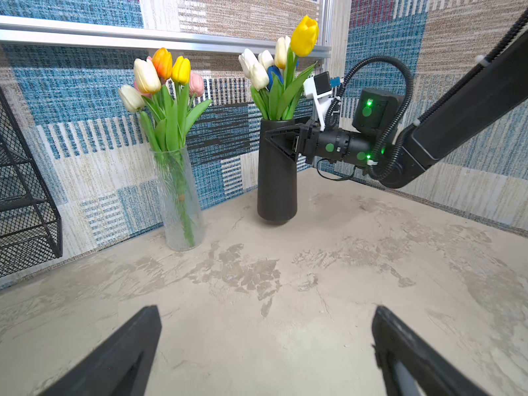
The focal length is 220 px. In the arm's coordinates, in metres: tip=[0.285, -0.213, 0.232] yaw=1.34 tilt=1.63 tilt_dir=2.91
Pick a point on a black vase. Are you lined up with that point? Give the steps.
Black vase: pixel (276, 191)
Where the gripper would land if lowered straight down: below the image
Gap right in the image ≈ 0.027 m
Gap up in the image ≈ 0.375 m
Image right, in the arm's axes = (cos(yaw), sin(yaw)) = (cos(1.34), sin(1.34)) = (0.229, 0.973)
Image up, in the arm's axes = (-sin(yaw), cos(yaw)) = (-0.973, 0.229)
Move = gap right * image right + gap up * image up = 0.027 * (0.229, 0.973) + 0.375 * (-0.973, 0.229) = (-0.359, 0.112) m
Goal = tip + move = (0.285, -0.213) + (-0.359, 0.112) = (-0.074, -0.101) m
Distance to move = sqrt((-0.359)^2 + 0.112^2) = 0.376 m
Lined up (within 0.02 m)? 0.376 >= 0.02, so no
